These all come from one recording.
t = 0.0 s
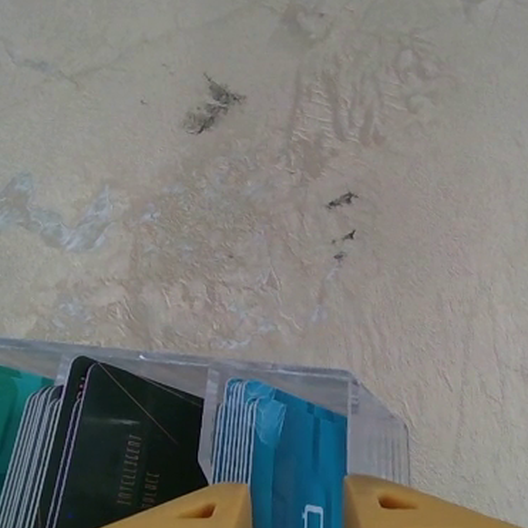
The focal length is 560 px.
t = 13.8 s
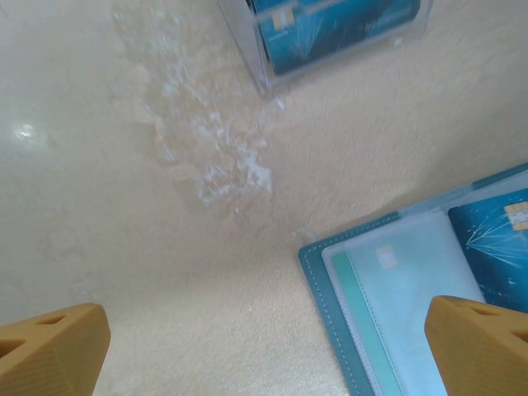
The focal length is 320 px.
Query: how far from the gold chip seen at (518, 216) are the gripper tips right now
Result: About 13.4 cm.
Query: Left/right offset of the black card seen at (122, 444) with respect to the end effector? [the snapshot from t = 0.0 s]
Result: Left 3.6 cm.
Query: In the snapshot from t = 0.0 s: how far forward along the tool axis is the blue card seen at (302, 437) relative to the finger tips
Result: About 3.4 cm.
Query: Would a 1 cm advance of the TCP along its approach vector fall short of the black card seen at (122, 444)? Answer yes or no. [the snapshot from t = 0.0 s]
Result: Yes.
